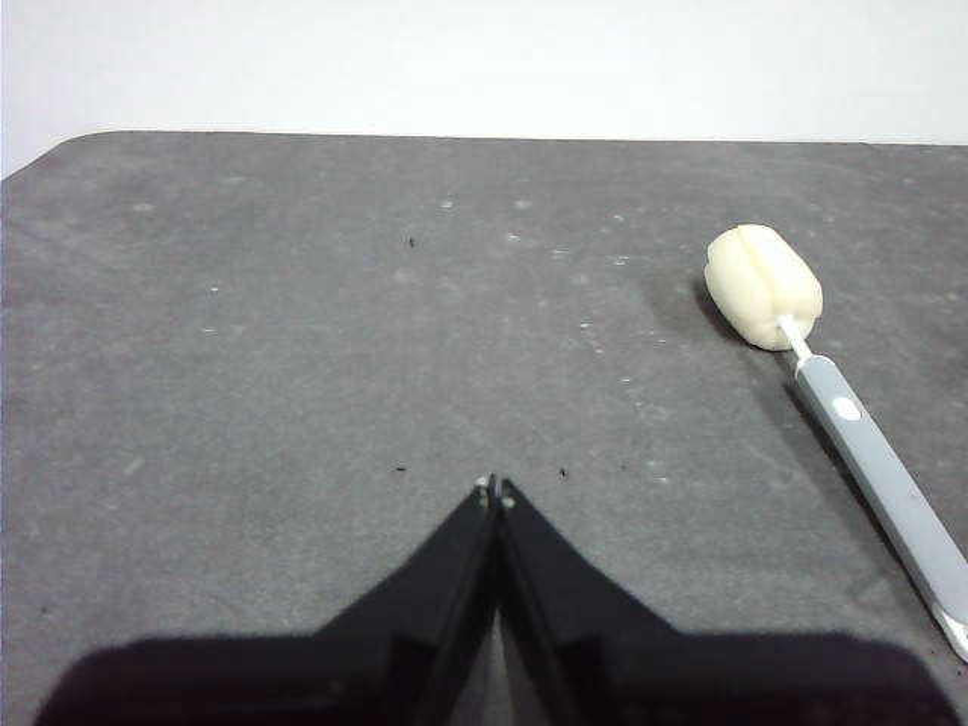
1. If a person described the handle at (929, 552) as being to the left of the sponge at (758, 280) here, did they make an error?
yes
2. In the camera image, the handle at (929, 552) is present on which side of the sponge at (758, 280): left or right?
right
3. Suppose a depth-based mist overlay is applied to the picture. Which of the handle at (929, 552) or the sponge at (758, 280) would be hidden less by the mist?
the handle
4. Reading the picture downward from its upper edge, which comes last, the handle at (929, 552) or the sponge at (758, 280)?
the handle
